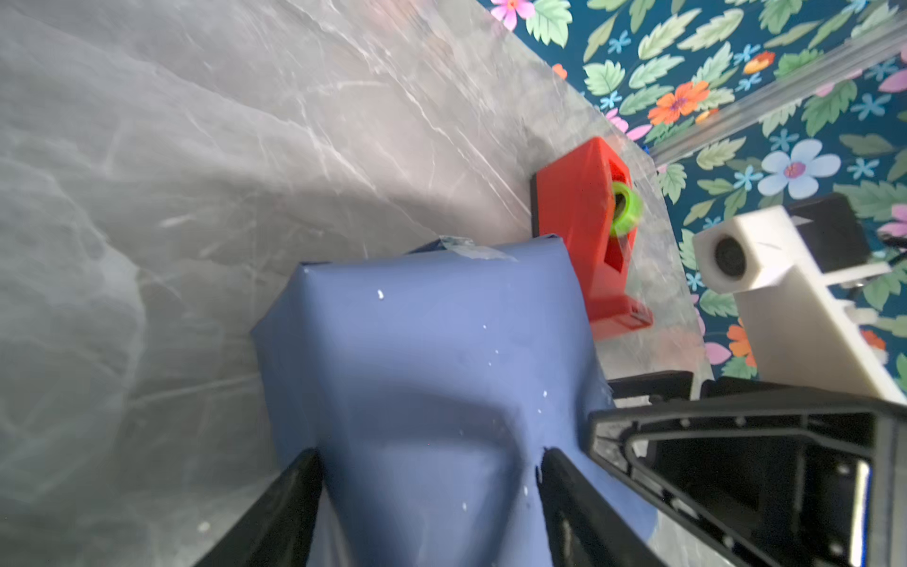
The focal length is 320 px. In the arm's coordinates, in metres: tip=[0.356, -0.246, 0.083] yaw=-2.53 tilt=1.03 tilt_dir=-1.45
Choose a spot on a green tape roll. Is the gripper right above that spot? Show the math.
Green tape roll: pixel (628, 203)
Going straight down, the gripper lands at: (432, 469)
Gap right in the image: about 0.183 m
Gap up in the image: about 0.161 m
Image right, in the arm's axes = (cos(yaw), sin(yaw)) = (cos(-2.53), sin(-2.53)) = (-0.819, -0.574)
Image up, in the arm's axes = (-sin(yaw), cos(yaw)) = (0.574, -0.819)
Move = gap right * image right + gap up * image up = 0.183 * (-0.819, -0.574) + 0.161 * (0.574, -0.819) = (-0.057, -0.237) m
New position = tip + move = (0.356, -0.246) + (-0.057, -0.237) = (0.299, -0.483) m
Distance to move = sqrt((-0.057)^2 + (-0.237)^2) = 0.244 m
Lined up (within 0.02 m)? 0.244 >= 0.02, so no
